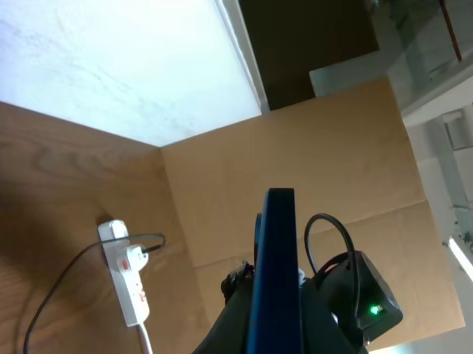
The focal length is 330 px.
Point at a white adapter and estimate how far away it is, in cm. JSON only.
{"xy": [127, 259], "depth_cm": 59.8}
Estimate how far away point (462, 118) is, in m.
3.112
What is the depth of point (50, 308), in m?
0.462
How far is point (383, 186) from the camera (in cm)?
98.5
